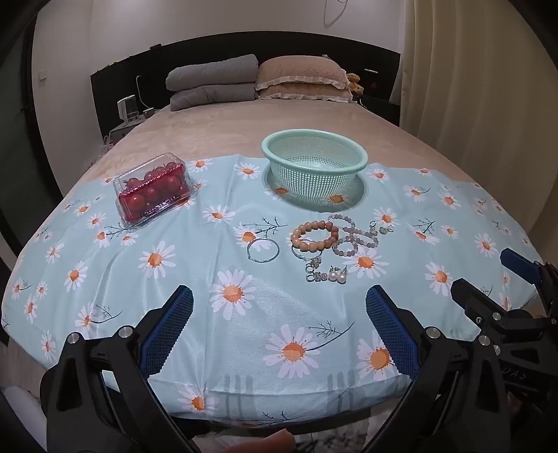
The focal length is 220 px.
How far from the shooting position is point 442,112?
101.5 centimetres

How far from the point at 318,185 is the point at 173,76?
1403 millimetres

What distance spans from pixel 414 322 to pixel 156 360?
0.353 feet

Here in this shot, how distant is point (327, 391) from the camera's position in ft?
0.575

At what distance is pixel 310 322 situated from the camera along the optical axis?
224mm

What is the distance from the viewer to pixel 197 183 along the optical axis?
0.426 metres

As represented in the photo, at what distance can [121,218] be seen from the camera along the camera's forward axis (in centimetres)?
33.4

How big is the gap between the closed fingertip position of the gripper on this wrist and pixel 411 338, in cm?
8.5

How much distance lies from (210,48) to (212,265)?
6.083 ft

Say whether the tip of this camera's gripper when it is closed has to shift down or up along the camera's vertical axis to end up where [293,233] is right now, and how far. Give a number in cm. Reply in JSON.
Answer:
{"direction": "up", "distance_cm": 2.4}

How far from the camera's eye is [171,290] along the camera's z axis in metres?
0.244

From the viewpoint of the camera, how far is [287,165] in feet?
1.092

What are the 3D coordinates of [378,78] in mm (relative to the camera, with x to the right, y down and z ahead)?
(932, -1387, 1490)

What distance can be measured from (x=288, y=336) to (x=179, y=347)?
126mm

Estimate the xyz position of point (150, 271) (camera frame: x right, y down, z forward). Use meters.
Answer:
(-0.179, 0.063, 0.258)

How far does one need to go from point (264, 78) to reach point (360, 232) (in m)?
1.384

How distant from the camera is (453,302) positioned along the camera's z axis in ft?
0.731

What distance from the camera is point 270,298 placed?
0.797 ft

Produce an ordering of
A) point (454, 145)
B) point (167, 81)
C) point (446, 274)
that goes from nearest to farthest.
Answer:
1. point (446, 274)
2. point (454, 145)
3. point (167, 81)

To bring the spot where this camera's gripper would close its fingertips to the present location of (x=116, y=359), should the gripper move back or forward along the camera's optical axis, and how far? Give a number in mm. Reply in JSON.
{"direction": "back", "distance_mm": 84}

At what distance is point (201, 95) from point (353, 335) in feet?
4.928

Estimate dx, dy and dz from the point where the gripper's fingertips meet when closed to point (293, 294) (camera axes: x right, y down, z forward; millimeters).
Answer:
(19, 46, 117)

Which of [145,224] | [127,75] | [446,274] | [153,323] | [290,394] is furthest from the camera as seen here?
[127,75]

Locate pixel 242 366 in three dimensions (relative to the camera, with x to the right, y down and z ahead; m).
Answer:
(-0.038, 0.150, 0.193)

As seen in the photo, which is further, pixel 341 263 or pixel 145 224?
pixel 145 224

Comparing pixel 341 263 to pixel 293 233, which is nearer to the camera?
pixel 341 263

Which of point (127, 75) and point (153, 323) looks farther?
point (127, 75)
